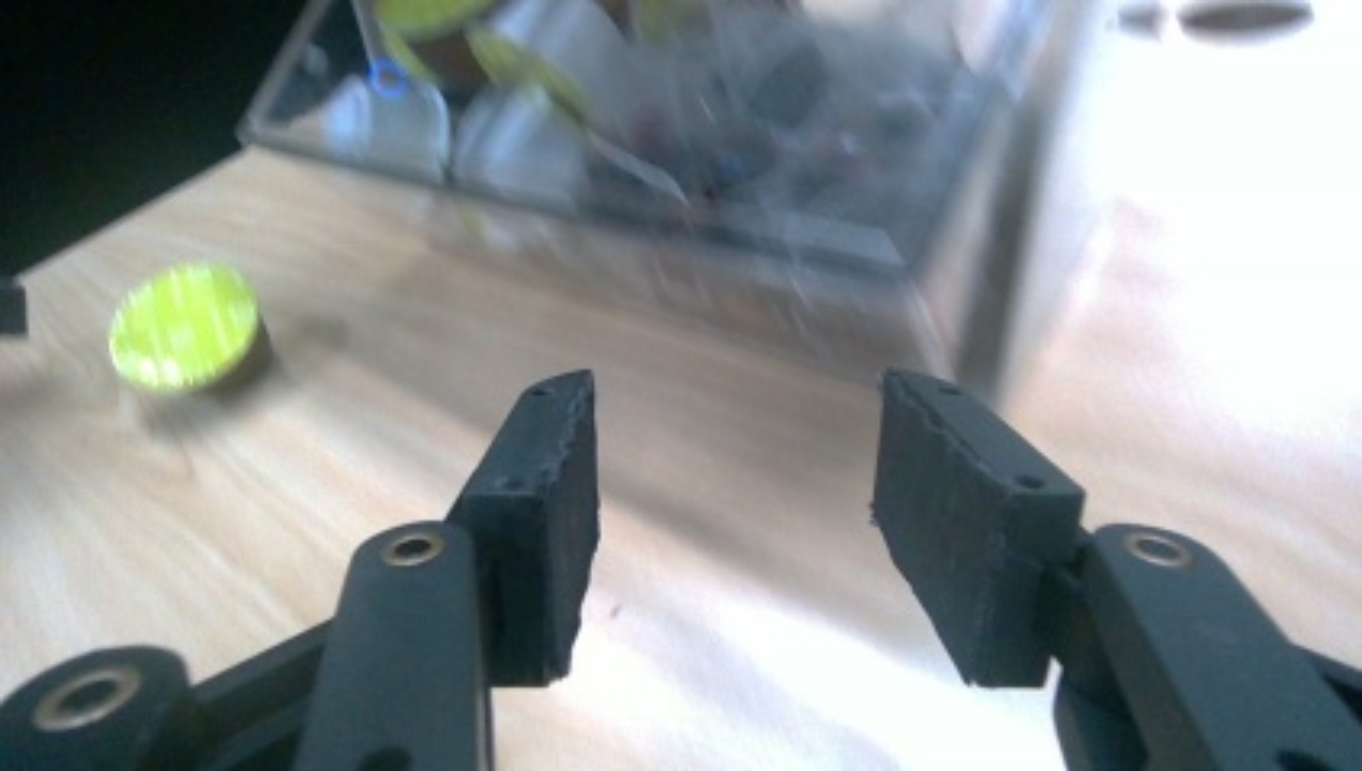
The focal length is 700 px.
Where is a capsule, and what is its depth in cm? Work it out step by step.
Pixel: (187, 326)
Endpoints: (111, 347), (257, 310)
Apparent size = √((257 - 111)² + (347 - 310)²) = 151 px
Actual size ≈ 5.4 cm
Distance from the camera = focal length · actual size / apparent size = 700 · 5.4 / 151 = 25.0 cm
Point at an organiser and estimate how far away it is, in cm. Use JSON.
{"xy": [676, 146], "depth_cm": 17.4}
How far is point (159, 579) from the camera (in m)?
0.215
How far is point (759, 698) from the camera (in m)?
0.152
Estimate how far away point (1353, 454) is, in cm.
16.2
